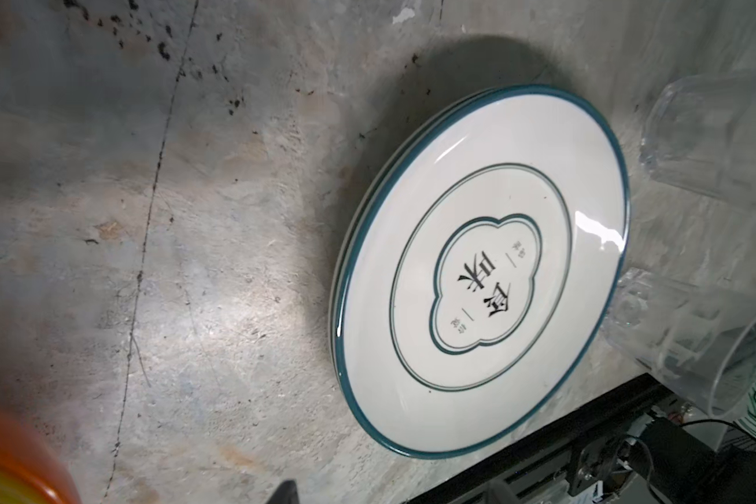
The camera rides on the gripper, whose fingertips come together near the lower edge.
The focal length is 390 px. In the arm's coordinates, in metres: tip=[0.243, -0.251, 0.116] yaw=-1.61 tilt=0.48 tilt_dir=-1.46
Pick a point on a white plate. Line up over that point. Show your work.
White plate: at (482, 256)
Going straight down, the gripper lands at: (278, 305)
Gap right in the picture ~ 0.115 m
Gap up in the picture ~ 0.008 m
Picture right, in the arm's axes = (cos(yaw), sin(yaw)) = (cos(-1.61), sin(-1.61)) = (-0.039, -0.999)
Picture up, in the arm's axes = (-sin(yaw), cos(yaw)) = (0.999, -0.039)
Move = gap right * picture right + gap up * picture up = 0.115 * (-0.039, -0.999) + 0.008 * (0.999, -0.039) = (0.004, -0.115) m
Goal = tip + move = (0.243, -0.251) + (0.004, -0.115) = (0.247, -0.366) m
Distance to move = sqrt(0.004**2 + (-0.115)**2) = 0.115 m
Lined up before the move (within 0.02 m)? 0.115 >= 0.02, so no
